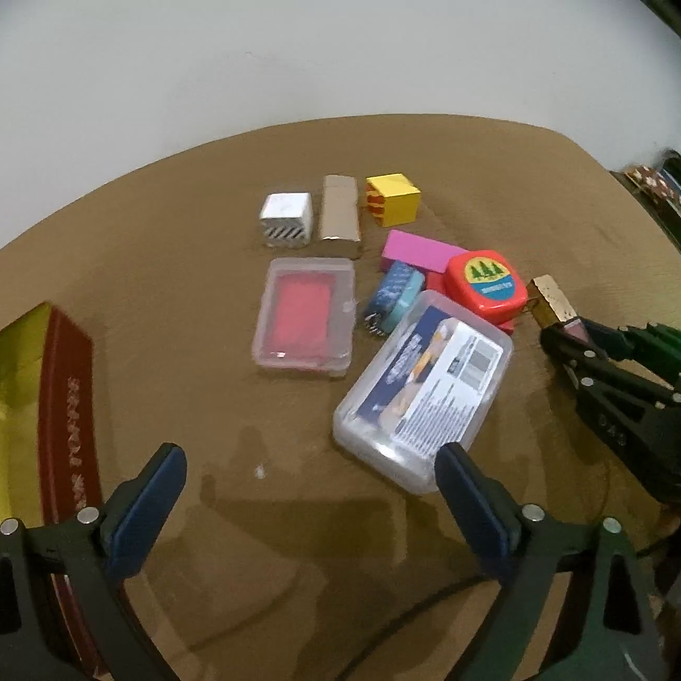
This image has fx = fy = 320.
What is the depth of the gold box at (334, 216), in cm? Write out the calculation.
Real size ≈ 2.7 cm
Endpoints: (320, 215), (358, 218)
Size in the image = √((358 − 320)² + (218 − 215)²) = 38 px
Depth = focal length × real size ÷ size in the image = 320 × 2.7 ÷ 38 = 22.7 cm
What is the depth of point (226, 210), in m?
0.268
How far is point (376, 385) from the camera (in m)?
0.147
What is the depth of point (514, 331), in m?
0.190
